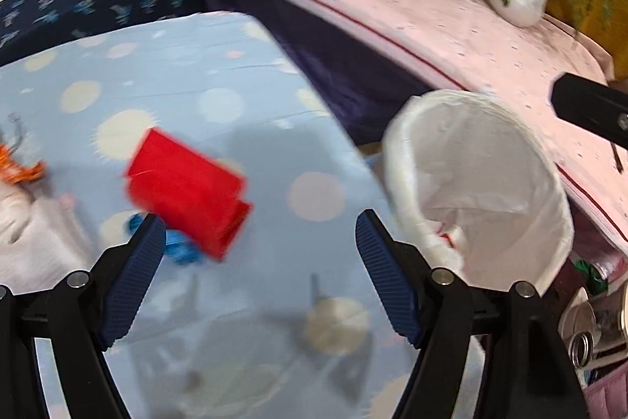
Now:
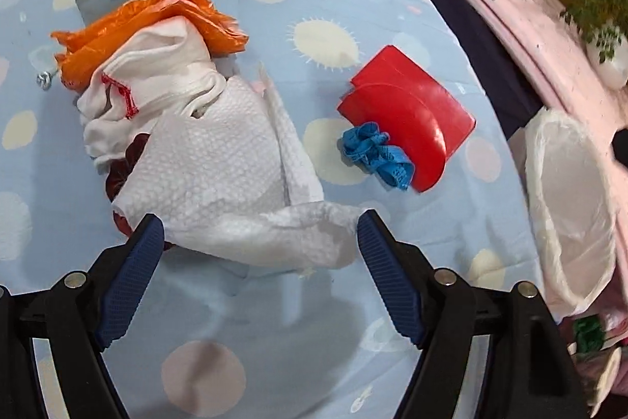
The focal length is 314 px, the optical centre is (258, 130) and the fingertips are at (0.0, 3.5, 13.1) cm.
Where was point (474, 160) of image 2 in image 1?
[300, 200]
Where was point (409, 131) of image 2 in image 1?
[176, 211]
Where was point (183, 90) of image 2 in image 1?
[1, 224]
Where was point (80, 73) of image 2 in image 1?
out of view
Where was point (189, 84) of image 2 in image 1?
[3, 218]
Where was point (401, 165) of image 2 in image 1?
[177, 245]
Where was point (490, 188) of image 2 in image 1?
[322, 230]
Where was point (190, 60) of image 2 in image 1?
[1, 198]
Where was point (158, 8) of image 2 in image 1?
out of view
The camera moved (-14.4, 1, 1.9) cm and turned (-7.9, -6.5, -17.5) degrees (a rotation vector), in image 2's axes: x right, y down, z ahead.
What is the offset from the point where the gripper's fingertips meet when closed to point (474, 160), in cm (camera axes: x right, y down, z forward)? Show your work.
Same point in image 1: (300, 200)
Lens distortion: too large to triangulate
Estimated depth ≈ 23.2 cm
Right of the camera ≈ 19.4 cm
Down from the camera ≈ 2.6 cm
Offset = (right, down, depth) - fingertips = (19.4, 2.6, 23.2) - (0.0, 3.5, 13.1) = (19.4, -0.9, 10.1) cm
Between the fingers? no
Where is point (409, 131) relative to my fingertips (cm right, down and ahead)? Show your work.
Same point in image 1: (176, 211)
Lens distortion: too large to triangulate
Estimated depth ≈ 19.5 cm
Right of the camera ≈ 10.2 cm
Down from the camera ≈ 0.0 cm
Offset = (right, down, depth) - fingertips = (10.2, 0.0, 19.5) - (0.0, 3.5, 13.1) = (10.2, -3.5, 6.4) cm
Between the fingers? no
